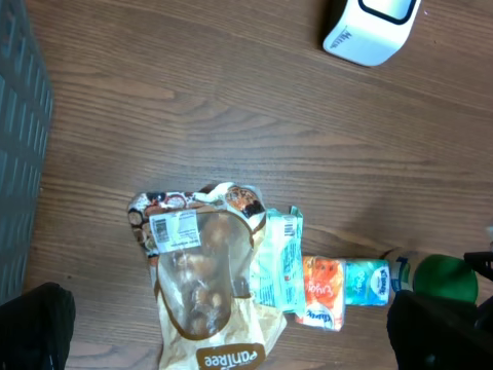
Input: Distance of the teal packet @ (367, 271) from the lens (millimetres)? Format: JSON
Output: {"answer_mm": 400}
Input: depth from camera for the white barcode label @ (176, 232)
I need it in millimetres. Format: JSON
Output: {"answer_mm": 337}
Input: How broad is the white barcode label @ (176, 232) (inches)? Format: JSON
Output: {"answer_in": 1.9}
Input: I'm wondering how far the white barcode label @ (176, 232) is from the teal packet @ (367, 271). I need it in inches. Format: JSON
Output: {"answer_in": 9.3}
